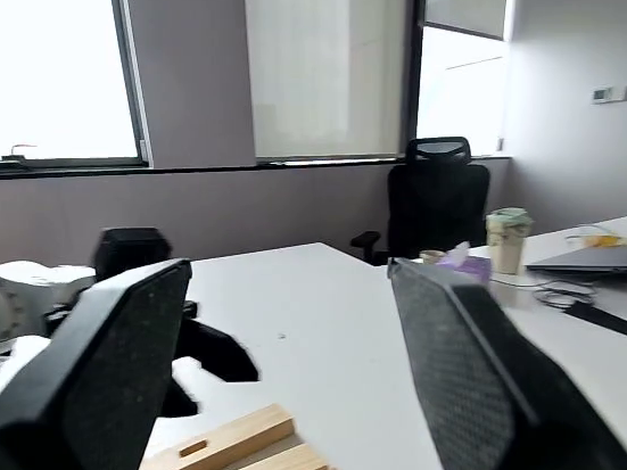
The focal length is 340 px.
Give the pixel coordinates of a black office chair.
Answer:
(436, 200)

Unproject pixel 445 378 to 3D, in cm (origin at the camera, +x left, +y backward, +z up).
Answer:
(-2.7, -7.2, -3.0)

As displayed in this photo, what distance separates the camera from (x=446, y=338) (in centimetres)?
7.1

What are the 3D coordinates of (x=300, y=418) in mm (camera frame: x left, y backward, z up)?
(14, -391, -212)

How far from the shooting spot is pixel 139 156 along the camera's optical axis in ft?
4.628

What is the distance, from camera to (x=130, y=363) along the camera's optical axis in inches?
2.67

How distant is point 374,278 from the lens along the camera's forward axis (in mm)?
795

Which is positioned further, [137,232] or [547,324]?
[547,324]

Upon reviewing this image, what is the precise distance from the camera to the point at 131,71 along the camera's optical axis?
1.343 m

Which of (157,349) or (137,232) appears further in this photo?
(137,232)

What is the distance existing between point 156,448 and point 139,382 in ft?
1.170

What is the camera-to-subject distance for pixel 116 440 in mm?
63

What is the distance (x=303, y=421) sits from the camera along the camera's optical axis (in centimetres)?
38.7

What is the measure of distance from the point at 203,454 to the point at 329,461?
0.124 meters

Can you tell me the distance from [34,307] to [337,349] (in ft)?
1.251

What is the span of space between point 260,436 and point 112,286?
1.121ft

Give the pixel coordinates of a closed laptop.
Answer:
(603,258)

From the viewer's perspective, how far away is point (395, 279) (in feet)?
0.326

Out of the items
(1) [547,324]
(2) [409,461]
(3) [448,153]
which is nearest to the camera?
(2) [409,461]
